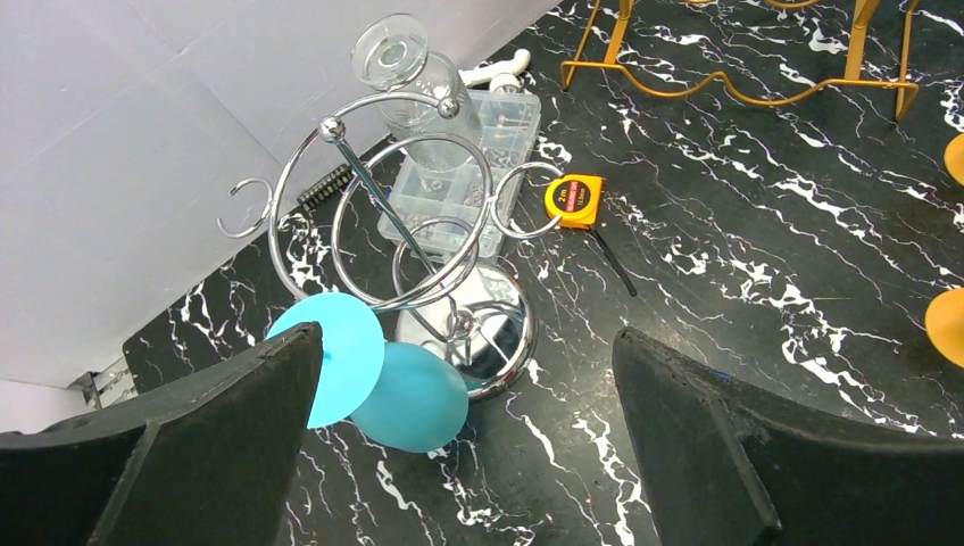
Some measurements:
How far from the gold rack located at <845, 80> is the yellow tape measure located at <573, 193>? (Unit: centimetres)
29.7cm
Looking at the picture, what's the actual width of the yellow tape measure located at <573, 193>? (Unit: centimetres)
5.7cm
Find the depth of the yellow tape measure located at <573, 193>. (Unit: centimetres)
52.1cm
